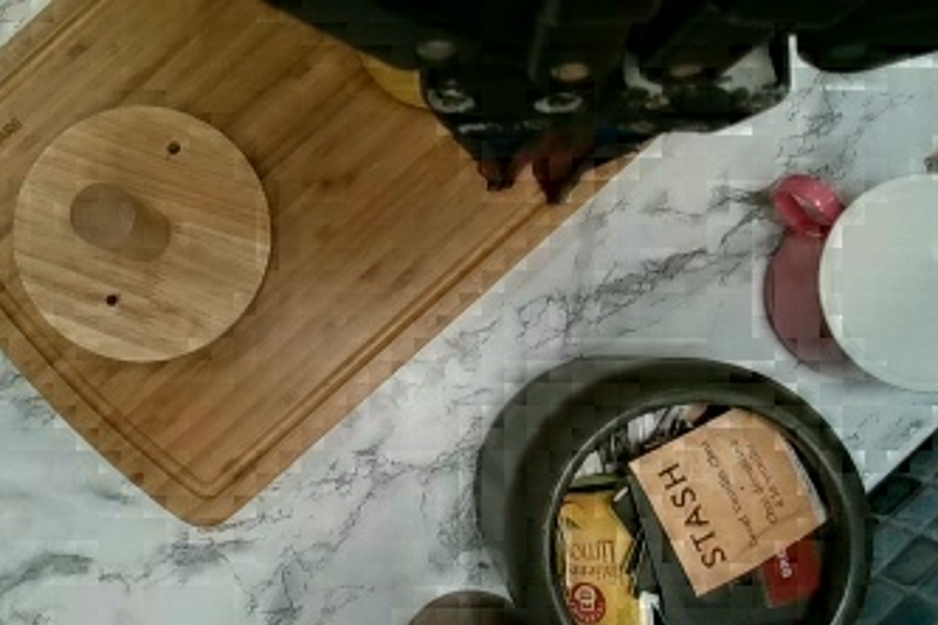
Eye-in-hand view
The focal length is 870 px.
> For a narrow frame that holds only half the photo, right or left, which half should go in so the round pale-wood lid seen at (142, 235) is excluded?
right
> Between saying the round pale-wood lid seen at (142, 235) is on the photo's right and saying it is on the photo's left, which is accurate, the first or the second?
the second
